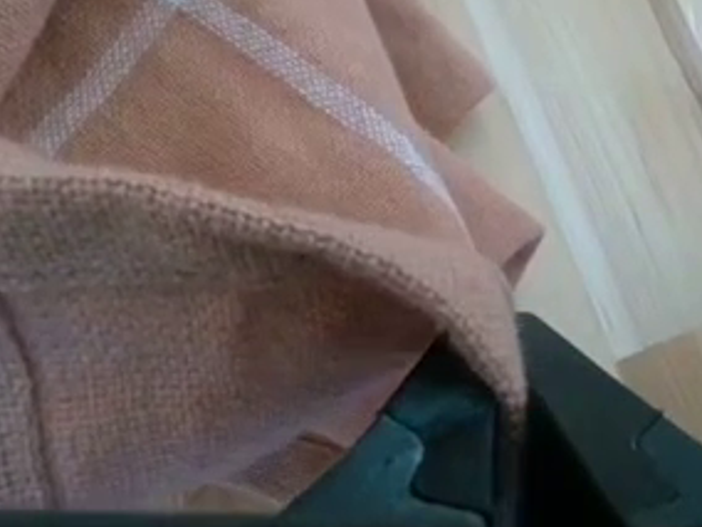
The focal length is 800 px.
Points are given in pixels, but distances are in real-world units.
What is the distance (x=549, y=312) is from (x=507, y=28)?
9.6 cm

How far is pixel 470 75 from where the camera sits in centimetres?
24.3

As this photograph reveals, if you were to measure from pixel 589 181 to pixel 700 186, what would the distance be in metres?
0.045

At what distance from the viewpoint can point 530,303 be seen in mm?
234

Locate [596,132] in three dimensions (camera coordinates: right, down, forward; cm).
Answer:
(8.2, -4.4, 25.8)

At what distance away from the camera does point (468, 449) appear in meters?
0.068

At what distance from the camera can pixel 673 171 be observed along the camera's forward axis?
0.262 metres

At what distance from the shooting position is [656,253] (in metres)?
0.251

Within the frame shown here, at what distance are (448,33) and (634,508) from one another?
0.205 meters

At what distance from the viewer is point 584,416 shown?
73 mm

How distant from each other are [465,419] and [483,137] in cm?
18.2

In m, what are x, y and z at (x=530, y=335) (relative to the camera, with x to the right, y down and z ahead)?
(0.022, 0.009, 0.095)

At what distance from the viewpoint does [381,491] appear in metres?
0.062

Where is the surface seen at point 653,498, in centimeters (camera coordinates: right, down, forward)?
(2.3, 1.8, 5.9)

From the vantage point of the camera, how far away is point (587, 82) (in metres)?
0.262

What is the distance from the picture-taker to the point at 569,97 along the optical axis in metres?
0.258
